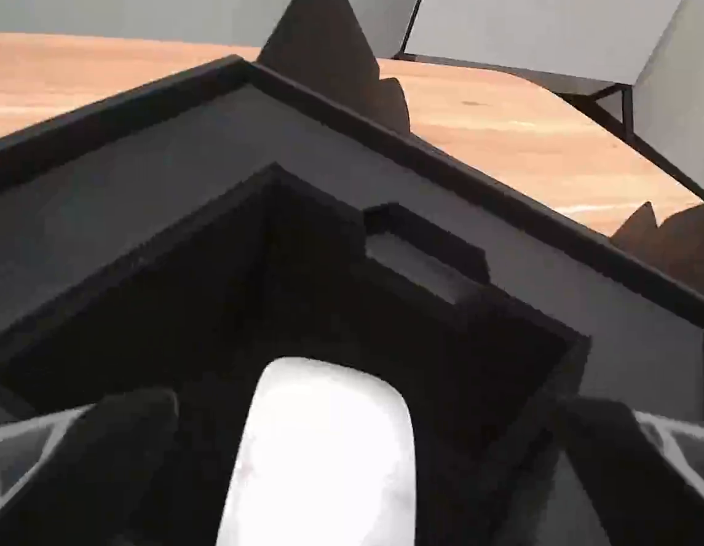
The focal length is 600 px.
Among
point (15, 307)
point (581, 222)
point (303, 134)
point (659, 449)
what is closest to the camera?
point (659, 449)

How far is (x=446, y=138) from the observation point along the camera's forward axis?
609 mm

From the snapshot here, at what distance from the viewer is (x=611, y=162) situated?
0.696 m

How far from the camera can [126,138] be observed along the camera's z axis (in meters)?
0.205

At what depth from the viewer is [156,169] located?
0.644 ft

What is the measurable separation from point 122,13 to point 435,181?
1769 mm

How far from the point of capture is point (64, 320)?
0.143 meters

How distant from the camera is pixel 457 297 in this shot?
0.666ft

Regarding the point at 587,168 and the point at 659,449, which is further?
the point at 587,168

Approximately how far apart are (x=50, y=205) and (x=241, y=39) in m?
1.895

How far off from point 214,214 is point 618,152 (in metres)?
0.675

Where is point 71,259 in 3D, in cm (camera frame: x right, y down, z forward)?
(-7.5, -0.4, 15.6)

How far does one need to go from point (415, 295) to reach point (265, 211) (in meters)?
0.062

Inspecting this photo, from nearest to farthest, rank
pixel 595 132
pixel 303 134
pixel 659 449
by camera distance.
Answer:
pixel 659 449 < pixel 303 134 < pixel 595 132

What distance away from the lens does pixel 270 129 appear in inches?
9.23

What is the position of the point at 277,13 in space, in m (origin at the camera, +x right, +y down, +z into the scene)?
(-0.244, -0.845, 1.874)

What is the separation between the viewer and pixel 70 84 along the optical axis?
485 millimetres

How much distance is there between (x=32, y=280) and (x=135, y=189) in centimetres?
4.9

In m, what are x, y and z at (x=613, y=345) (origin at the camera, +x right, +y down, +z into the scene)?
(0.084, 0.023, 0.188)

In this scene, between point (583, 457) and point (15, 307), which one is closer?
point (583, 457)

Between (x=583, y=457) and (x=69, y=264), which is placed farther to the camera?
(x=69, y=264)

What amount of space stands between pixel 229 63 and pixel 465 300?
144mm

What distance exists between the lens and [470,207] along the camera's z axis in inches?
8.98
